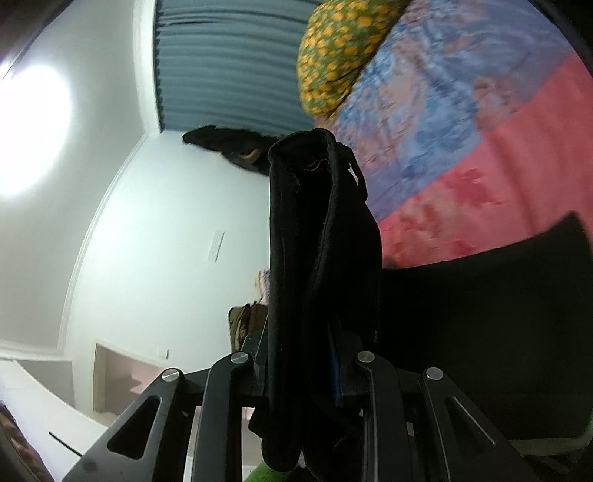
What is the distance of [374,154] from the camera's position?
0.499 metres

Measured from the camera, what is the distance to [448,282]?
208 millimetres

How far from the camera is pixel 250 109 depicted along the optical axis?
7.760 feet

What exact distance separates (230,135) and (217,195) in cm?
77.6

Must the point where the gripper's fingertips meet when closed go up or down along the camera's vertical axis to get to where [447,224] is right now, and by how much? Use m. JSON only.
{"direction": "up", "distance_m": 0.077}

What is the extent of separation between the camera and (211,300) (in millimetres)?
2074

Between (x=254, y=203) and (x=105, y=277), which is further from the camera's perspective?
(x=254, y=203)

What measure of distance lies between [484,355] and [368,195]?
418mm

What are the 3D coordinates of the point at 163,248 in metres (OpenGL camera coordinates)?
(-1.414, 0.074, -2.077)

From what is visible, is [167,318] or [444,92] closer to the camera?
[444,92]

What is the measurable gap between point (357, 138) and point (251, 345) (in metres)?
0.696

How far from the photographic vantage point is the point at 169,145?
251.1 cm

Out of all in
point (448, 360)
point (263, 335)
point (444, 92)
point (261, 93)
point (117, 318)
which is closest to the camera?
point (263, 335)

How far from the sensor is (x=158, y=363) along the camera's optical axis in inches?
65.63

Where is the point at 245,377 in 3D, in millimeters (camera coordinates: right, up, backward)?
(-19, -43, -71)

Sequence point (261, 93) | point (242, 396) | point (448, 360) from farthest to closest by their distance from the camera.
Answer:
point (261, 93), point (448, 360), point (242, 396)

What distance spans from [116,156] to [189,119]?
1.119 metres

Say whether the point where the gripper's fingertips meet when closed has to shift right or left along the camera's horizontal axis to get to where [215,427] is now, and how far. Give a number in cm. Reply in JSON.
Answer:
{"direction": "left", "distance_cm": 2.3}

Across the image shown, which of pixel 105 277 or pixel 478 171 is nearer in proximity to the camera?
pixel 478 171

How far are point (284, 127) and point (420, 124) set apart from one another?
2688 millimetres

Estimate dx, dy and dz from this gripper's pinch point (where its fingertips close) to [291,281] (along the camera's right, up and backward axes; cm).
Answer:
(-0.5, 2.7, 4.0)

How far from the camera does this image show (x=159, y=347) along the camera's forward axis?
1.729 m

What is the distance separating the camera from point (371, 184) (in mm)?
488

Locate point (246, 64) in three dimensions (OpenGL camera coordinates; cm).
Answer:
(-58.1, 207.9, -178.9)

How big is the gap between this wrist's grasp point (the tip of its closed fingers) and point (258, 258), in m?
2.305

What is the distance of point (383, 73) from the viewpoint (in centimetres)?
50.7

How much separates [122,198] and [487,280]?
3065 millimetres
